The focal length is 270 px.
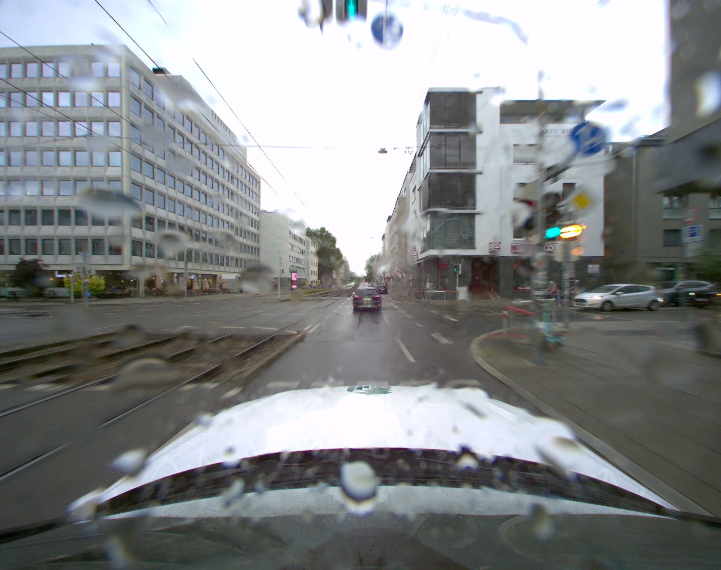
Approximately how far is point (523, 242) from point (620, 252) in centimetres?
983

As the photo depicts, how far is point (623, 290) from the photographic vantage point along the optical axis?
1477 cm

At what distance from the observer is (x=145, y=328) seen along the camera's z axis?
1013 centimetres

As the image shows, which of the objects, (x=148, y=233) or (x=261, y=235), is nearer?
(x=148, y=233)

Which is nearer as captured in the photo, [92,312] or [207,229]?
[92,312]

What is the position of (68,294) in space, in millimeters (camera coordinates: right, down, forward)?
(-33416, 1280, 30316)

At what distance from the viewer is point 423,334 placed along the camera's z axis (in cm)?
850

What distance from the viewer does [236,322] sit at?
38.8 feet

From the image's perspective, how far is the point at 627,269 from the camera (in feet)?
78.7

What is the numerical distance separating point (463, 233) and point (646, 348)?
58.6 feet

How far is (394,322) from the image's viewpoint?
38.0 feet

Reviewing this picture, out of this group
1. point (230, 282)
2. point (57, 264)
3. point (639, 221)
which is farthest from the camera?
point (230, 282)

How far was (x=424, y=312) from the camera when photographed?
14.9 meters

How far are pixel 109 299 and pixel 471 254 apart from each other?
133ft

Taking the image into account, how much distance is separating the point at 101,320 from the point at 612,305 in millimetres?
26299

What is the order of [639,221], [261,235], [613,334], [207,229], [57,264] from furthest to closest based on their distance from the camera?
[261,235]
[207,229]
[57,264]
[639,221]
[613,334]

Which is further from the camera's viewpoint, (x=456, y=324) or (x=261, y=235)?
(x=261, y=235)

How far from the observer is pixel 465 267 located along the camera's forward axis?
75.6ft

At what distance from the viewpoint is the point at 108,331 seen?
9641 millimetres

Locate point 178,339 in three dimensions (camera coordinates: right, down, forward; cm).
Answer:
(-591, 176, 854)

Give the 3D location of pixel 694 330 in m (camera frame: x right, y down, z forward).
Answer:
(6.53, 0.92, 5.35)

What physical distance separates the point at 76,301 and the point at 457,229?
37.7 m

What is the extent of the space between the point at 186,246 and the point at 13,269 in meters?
16.9
